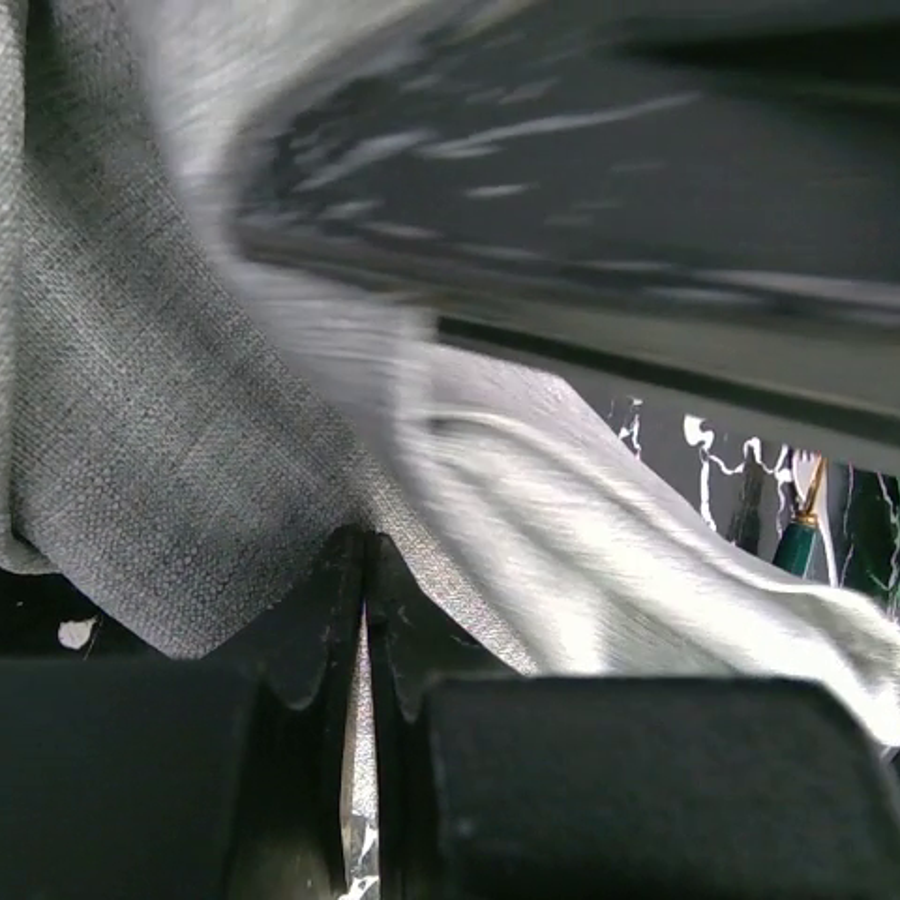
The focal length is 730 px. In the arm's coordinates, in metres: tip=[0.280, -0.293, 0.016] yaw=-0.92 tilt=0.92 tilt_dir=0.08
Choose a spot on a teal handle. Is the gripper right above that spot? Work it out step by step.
Teal handle: at (794, 552)
Where the gripper would land: (343, 543)
Gap right in the picture ≈ 0.181 m
Gap up in the picture ≈ -0.025 m
Picture right, in the arm's axes = (cos(yaw), sin(yaw)) = (cos(-0.92), sin(-0.92)) = (0.606, -0.796)
Picture up, in the arm's axes = (-sin(yaw), cos(yaw)) = (0.796, 0.606)
Move = gap right × picture right + gap up × picture up = 0.181 × (0.606, -0.796) + (-0.025) × (0.796, 0.606) = (0.090, -0.159) m
Target = tip + move = (0.280, -0.293) + (0.090, -0.159) = (0.370, -0.452) m
Distance to move = √(0.090² + (-0.159)²) = 0.183 m
Lined up (within 0.02 m)? 0.183 ≥ 0.02, so no
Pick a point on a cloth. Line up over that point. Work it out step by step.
Cloth: at (149, 413)
Where the gripper would land: (343, 543)
Gap right in the picture ≈ -0.042 m
Gap up in the picture ≈ 0.029 m
Picture right, in the arm's axes = (cos(yaw), sin(yaw)) = (cos(-0.92), sin(-0.92)) = (0.606, -0.796)
Picture up, in the arm's axes = (-sin(yaw), cos(yaw)) = (0.796, 0.606)
Move = gap right × picture right + gap up × picture up = -0.042 × (0.606, -0.796) + 0.029 × (0.796, 0.606) = (-0.002, 0.051) m
Target = tip + move = (0.280, -0.293) + (-0.002, 0.051) = (0.278, -0.242) m
Distance to move = √((-0.002)² + 0.051²) = 0.051 m
Lined up before the move (within 0.02 m)? 0.051 ≥ 0.02, so no
